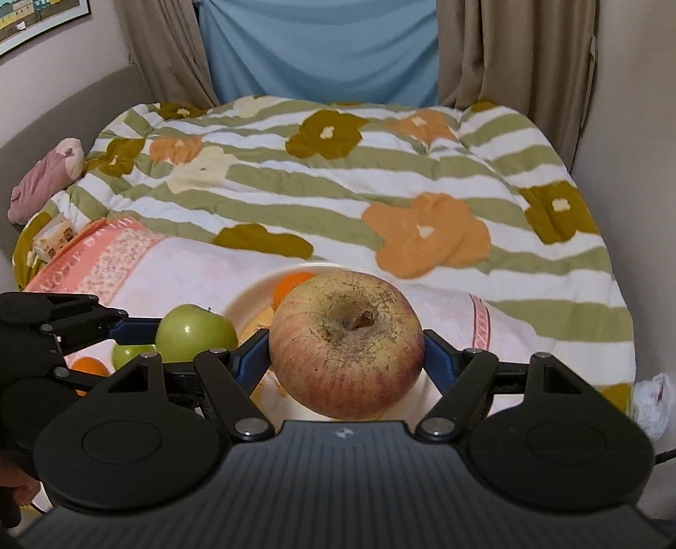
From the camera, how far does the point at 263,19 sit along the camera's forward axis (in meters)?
1.081

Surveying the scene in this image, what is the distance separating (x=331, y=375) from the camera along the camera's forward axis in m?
0.106

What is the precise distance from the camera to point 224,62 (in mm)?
1278

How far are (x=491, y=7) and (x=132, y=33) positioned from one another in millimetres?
1669

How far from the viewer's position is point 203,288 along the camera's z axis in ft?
1.174

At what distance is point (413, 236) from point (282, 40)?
1200mm

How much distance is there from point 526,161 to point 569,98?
50.6 cm

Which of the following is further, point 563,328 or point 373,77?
point 373,77

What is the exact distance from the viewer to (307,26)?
42.73 inches

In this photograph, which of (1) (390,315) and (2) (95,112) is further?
(2) (95,112)

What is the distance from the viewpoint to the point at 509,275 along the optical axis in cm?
53.5

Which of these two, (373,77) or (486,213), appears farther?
(373,77)

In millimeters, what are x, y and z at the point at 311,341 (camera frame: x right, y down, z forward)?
(-10, 24, 111)

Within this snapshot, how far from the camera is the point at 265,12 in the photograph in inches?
41.37

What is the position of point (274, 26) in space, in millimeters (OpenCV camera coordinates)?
(-303, -1135, 1105)

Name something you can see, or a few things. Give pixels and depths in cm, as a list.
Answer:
- large reddish apple [346,344]: 11.1 cm
- bed [339,176]: 77.9 cm

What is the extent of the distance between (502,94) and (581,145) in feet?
1.367

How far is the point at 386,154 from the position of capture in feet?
2.482
